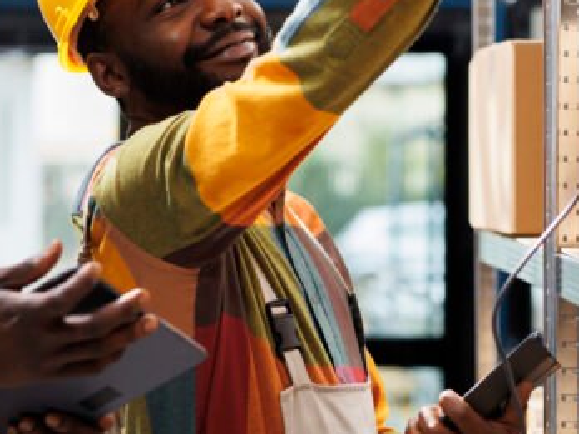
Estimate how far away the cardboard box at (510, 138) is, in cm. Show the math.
Endpoints: (507, 41), (506, 235)
Actual size ≈ 31.1 cm
Size in pixels = √((507 − 506)² + (235 − 41)²) = 194 px
Focal length ≈ 1370 px
Distance from the camera = focal length × actual size / size in pixels = 1370 × 31.1 / 194 = 219.6 cm
